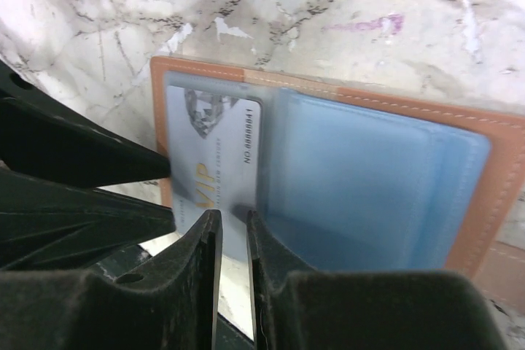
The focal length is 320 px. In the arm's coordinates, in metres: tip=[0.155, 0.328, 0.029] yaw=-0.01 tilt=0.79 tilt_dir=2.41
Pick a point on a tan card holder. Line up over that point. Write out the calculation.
Tan card holder: pixel (491, 262)
Where the gripper would land: (245, 209)
Error right in the image ~ 0.097 m
Error up in the image ~ 0.005 m (measured in the arm's xy plane; from this camera angle, the point appears below the landing spot)
Image right, in the arm's axes = (cos(yaw), sin(yaw)) = (cos(-0.01), sin(-0.01)) = (1.000, -0.010)
Image up, in the arm's axes = (-sin(yaw), cos(yaw)) = (0.010, 1.000)
Move = error right * image right + error up * image up = 0.097 * (1.000, -0.010) + 0.005 * (0.010, 1.000) = (0.097, 0.004) m
Goal = tip + move = (0.155, 0.328) + (0.097, 0.004) = (0.252, 0.332) m
Length of the move = sqrt(0.097**2 + 0.004**2) = 0.097 m
Lined up before moving (within 0.02 m)? 0.097 >= 0.02, so no
